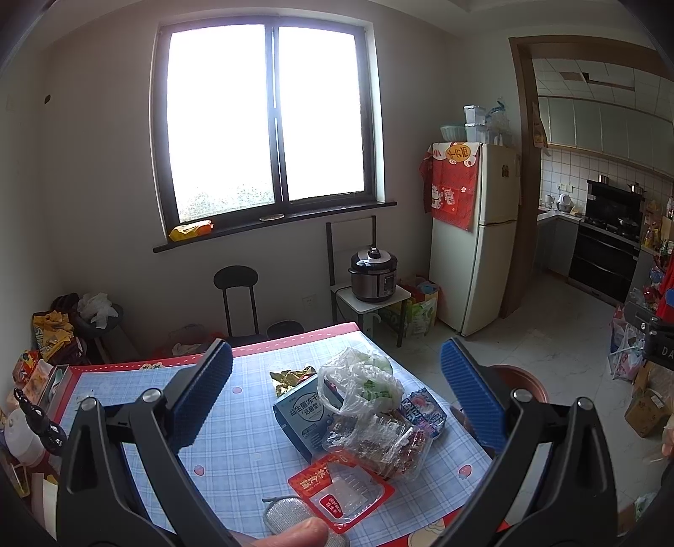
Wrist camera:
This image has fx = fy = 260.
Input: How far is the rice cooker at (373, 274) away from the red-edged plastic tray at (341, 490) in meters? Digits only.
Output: 1.16
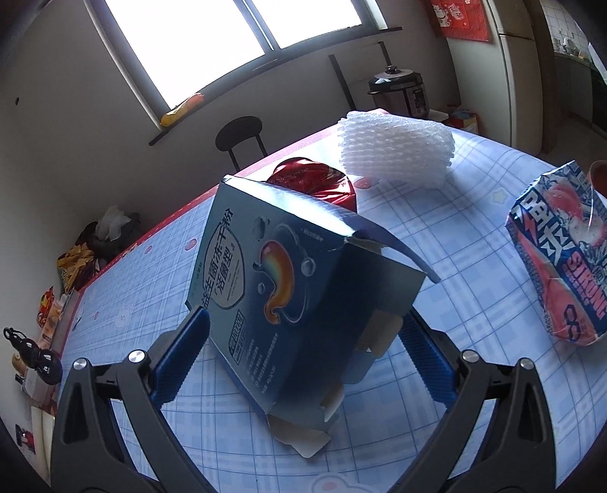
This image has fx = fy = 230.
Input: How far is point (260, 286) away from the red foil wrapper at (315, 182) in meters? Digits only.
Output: 0.13
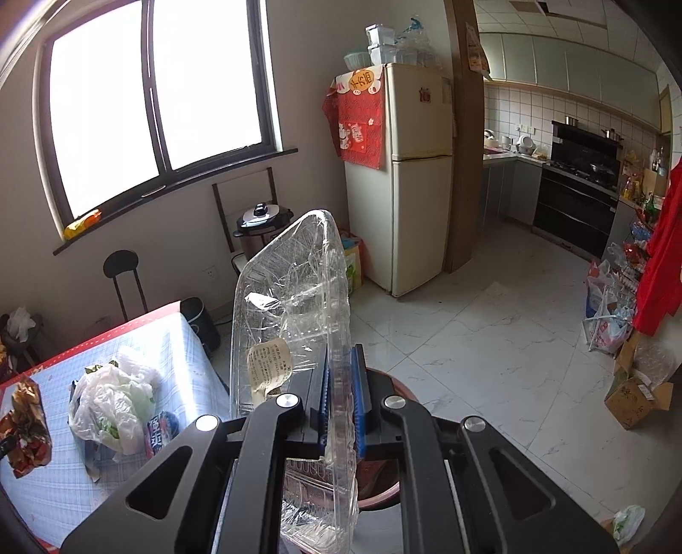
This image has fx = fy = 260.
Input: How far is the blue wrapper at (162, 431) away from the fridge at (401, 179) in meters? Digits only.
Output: 1.31
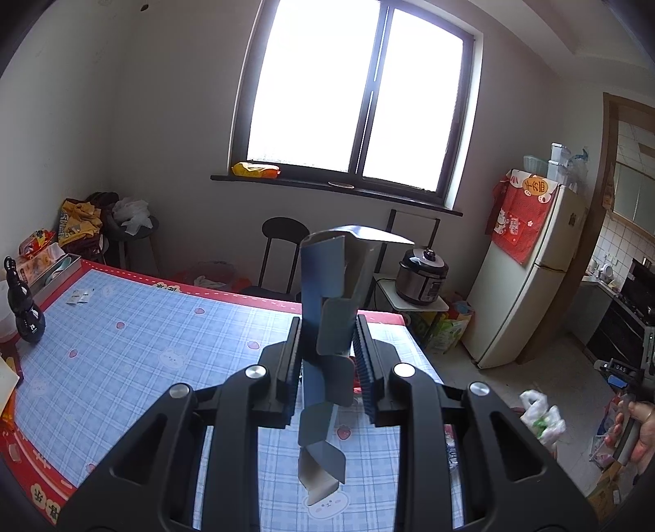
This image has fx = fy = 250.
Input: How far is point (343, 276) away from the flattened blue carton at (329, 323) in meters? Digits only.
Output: 0.02
